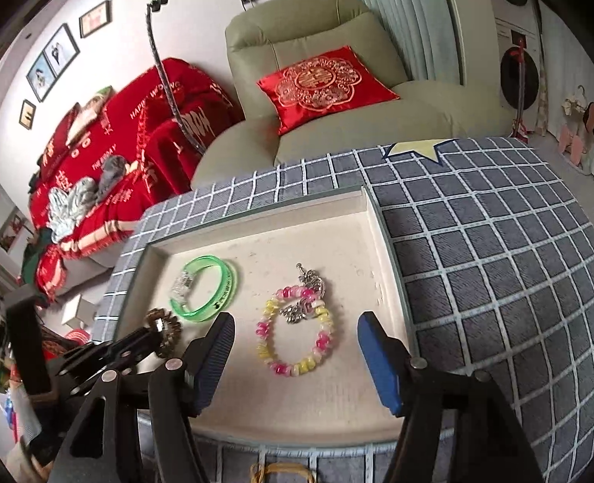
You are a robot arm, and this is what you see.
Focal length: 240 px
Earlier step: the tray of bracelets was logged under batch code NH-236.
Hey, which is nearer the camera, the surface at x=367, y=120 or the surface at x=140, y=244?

the surface at x=140, y=244

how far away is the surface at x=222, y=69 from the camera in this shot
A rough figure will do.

117 centimetres

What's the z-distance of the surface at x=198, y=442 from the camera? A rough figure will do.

14 centimetres

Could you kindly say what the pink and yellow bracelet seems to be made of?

Beads with metal charms

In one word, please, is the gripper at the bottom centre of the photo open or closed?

Open

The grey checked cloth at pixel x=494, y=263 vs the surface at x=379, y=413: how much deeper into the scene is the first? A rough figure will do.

4 centimetres

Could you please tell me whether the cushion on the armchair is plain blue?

No, the cushion is red with a pale decorative pattern.

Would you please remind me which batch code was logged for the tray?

The tray was logged under batch code NH-236.

